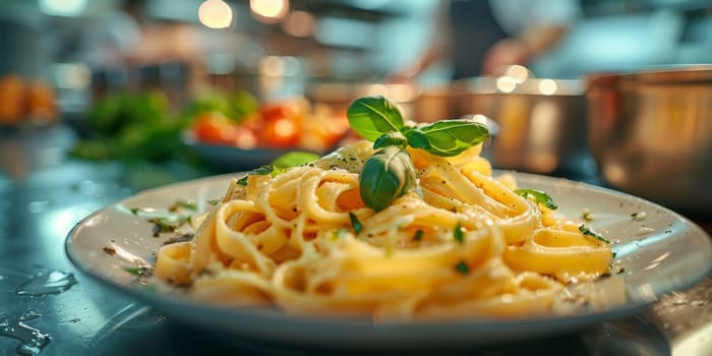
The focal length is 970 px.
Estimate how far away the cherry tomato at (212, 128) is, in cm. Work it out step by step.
Opposite edges: (191, 128), (238, 128)
Real span ~ 3.6 cm
Span in pixels = 238 - 191 = 47 px
Distance = focal length * real span / span in pixels = 970 * 3.6 / 47 = 74.3 cm
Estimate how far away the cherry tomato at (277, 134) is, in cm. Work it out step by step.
Opposite edges: (259, 133), (300, 133)
Real span ~ 3.0 cm
Span in pixels = 300 - 259 = 41 px
Distance = focal length * real span / span in pixels = 970 * 3.0 / 41 = 71.0 cm
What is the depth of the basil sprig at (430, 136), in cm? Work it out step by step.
Opposite edges: (349, 105), (483, 142)
Real span ~ 5.7 cm
Span in pixels = sqrt((483 - 349)**2 + (142 - 105)**2) = 139 px
Distance = focal length * real span / span in pixels = 970 * 5.7 / 139 = 39.8 cm
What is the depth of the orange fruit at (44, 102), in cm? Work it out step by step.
Opposite edges: (40, 80), (40, 124)
Real span ~ 6.2 cm
Span in pixels = 124 - 80 = 44 px
Distance = focal length * real span / span in pixels = 970 * 6.2 / 44 = 136.7 cm
